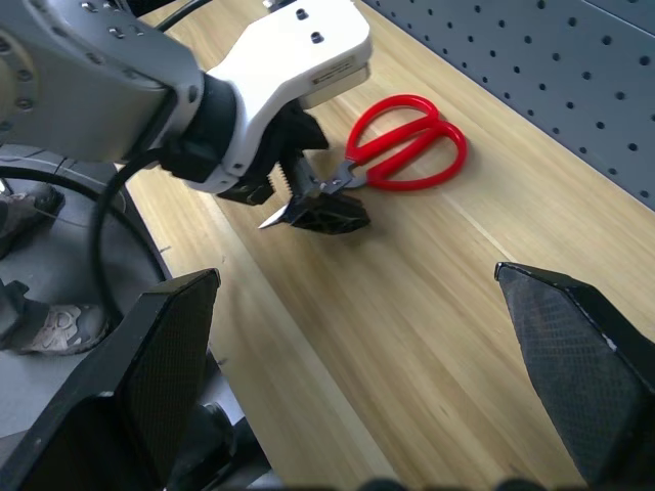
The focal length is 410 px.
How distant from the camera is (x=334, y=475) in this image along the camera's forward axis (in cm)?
22.3

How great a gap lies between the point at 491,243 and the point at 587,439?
0.210 meters

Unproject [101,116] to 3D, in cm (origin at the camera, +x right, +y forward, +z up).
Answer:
(-8.5, 15.3, 5.0)

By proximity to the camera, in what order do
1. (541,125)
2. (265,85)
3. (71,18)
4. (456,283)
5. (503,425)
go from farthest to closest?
(541,125) > (456,283) > (503,425) > (265,85) > (71,18)

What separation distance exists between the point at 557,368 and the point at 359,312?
18.2cm

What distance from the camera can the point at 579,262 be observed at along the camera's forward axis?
253mm

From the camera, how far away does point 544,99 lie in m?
0.288

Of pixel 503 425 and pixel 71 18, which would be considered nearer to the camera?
pixel 71 18

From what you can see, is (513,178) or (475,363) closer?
(475,363)

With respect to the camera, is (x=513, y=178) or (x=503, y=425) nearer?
(x=503, y=425)

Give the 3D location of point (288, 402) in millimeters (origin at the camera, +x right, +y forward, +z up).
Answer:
(-21, 243, -94)

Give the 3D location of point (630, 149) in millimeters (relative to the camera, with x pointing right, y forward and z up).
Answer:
(195, 254, 61)

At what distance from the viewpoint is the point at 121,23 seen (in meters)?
0.159

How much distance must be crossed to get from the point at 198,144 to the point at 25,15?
7.6cm

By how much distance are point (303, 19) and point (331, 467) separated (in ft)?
0.764

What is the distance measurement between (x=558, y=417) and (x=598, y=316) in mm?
23

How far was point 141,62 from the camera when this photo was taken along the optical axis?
157 millimetres

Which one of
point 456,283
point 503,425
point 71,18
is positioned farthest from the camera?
point 456,283

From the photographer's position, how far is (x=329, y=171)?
31.5cm

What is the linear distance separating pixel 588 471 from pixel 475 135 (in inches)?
11.10

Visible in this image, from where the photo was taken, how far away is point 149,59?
0.161 metres

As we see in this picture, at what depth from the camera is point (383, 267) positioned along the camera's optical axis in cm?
27.0

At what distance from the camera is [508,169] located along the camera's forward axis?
0.294m
